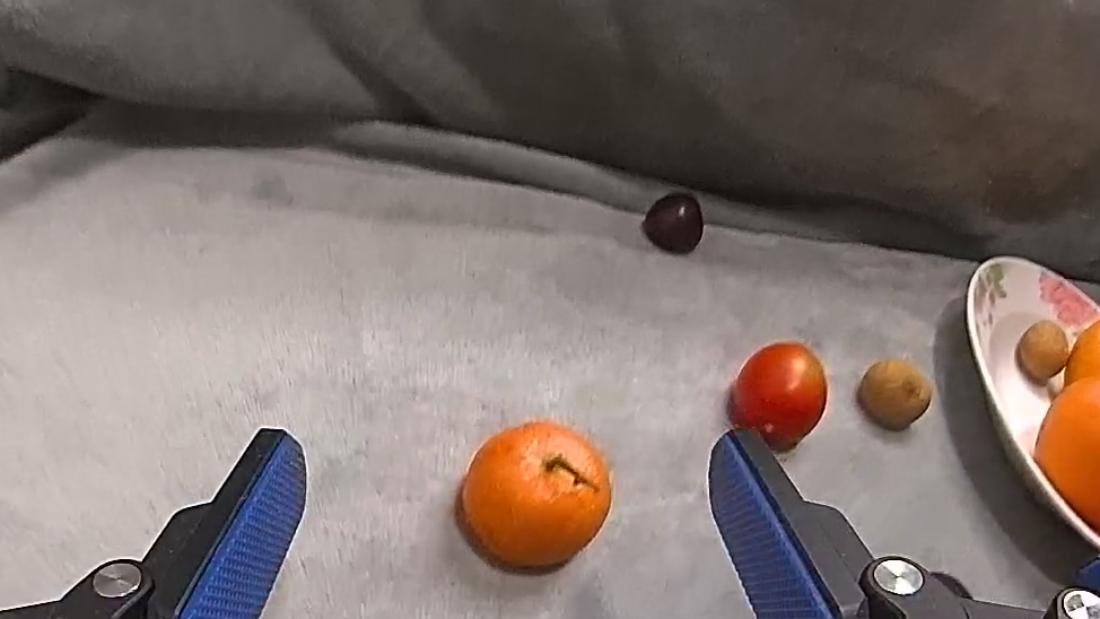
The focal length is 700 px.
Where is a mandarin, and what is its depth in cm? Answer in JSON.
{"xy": [537, 495], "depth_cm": 15.7}
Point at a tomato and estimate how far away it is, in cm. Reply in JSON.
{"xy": [778, 393], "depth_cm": 20.5}
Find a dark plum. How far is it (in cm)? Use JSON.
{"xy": [674, 223], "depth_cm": 26.9}
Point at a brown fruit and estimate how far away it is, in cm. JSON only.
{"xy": [895, 393], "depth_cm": 22.2}
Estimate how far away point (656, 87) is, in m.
0.26
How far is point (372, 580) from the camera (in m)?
0.15
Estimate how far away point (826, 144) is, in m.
0.27
